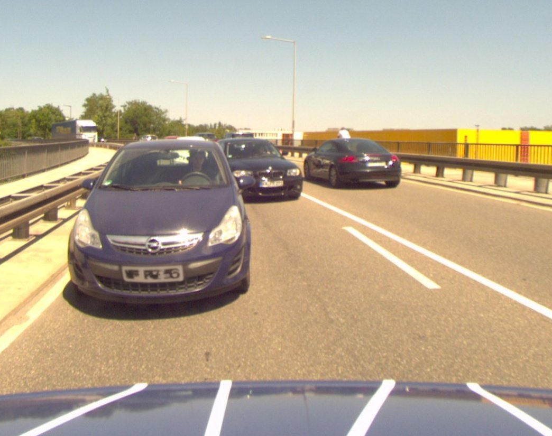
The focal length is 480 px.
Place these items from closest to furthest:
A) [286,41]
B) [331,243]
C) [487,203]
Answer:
[331,243] < [487,203] < [286,41]

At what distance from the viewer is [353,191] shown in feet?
44.0

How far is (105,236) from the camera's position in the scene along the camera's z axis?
158 inches

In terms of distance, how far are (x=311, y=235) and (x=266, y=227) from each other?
0.99 metres

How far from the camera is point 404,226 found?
8.71 m

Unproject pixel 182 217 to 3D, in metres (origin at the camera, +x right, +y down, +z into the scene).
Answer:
(-0.87, -0.01, 4.38)

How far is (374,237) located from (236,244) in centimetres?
394

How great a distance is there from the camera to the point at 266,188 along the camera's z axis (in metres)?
10.6

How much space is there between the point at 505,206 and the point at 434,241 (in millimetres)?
4081

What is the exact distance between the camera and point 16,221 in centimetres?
532

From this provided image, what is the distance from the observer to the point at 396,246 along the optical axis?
7.30m

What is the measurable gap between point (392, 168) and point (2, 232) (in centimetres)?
914

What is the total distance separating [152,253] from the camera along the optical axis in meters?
3.87

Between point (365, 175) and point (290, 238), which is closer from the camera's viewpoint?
point (290, 238)

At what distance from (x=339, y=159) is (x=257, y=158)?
212 cm

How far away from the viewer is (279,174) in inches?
416

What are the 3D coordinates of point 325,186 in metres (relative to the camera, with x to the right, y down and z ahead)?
(1.42, -0.98, 14.72)

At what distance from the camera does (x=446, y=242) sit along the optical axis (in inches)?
292

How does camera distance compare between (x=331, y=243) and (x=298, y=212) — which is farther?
(x=298, y=212)

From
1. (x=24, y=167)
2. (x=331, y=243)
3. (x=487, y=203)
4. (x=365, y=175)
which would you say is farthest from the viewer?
(x=24, y=167)

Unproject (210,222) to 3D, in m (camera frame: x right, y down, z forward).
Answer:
(-0.62, 0.04, 4.45)

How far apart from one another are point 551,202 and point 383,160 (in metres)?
3.51

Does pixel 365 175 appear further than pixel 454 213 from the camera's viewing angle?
Yes
